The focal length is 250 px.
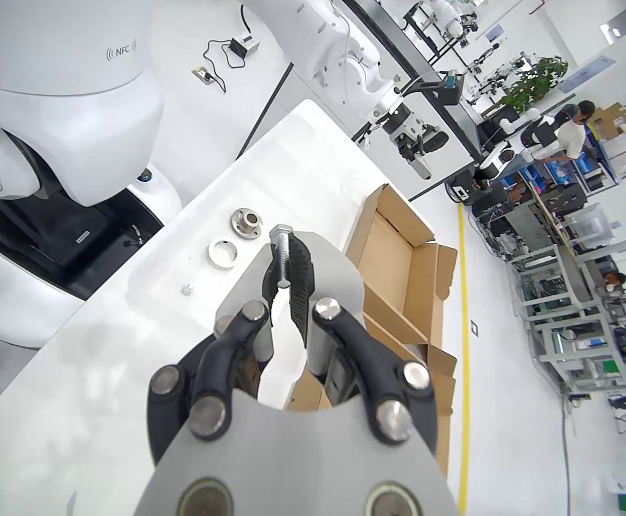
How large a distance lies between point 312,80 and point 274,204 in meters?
0.246

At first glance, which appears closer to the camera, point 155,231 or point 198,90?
point 155,231

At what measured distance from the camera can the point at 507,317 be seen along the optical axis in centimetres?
294.6

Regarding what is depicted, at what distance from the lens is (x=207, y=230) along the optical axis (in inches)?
14.45

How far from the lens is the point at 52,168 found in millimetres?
247

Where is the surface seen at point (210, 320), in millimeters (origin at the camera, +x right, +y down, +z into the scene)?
(-142, 85, 328)

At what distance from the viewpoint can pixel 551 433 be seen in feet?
8.547

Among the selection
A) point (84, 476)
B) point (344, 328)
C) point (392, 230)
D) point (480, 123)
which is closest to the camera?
point (344, 328)

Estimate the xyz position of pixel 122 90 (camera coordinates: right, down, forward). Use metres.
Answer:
(-0.203, -0.178, 0.239)

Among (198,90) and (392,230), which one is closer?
(392,230)

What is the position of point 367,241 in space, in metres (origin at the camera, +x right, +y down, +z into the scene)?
(0.123, -0.039, 0.596)

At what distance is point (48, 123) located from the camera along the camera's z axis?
20.8cm

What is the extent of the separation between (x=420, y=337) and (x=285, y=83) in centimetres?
99.1

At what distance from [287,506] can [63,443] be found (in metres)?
0.312

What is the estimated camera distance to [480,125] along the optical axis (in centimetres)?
360.9

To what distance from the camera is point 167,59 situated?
4.641 ft

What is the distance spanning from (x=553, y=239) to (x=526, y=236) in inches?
13.13

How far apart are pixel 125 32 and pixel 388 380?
33.1 centimetres

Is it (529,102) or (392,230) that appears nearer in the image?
(392,230)

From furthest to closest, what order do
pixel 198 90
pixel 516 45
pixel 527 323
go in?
pixel 516 45, pixel 527 323, pixel 198 90

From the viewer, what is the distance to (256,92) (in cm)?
176.1

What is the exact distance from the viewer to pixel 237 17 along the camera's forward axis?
1.990 metres

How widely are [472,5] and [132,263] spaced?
7414mm
